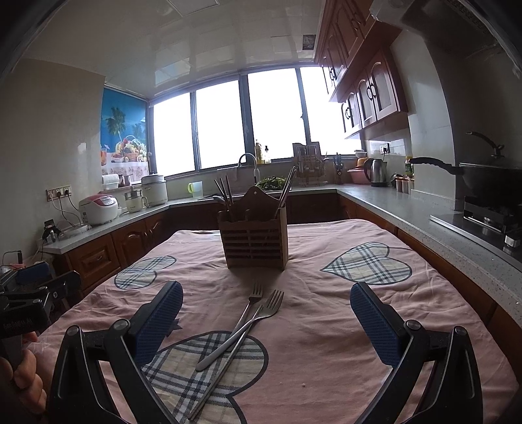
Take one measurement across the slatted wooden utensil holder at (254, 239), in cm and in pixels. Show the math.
Real span ≈ 19.3 cm
Edge pixels: (251, 187), (254, 266)
Apparent span = √((254 − 251)² + (266 − 187)²) = 79 px
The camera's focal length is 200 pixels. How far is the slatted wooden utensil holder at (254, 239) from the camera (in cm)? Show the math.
Distance from the camera = focal length × real span ÷ apparent span = 200 × 19.3 ÷ 79 = 48.9 cm
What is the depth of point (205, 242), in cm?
68.0
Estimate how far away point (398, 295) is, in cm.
26.9
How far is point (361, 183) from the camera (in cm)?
168.6
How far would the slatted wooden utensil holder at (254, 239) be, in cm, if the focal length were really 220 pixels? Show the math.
Distance from the camera = focal length × real span ÷ apparent span = 220 × 19.3 ÷ 79 = 53.7 cm
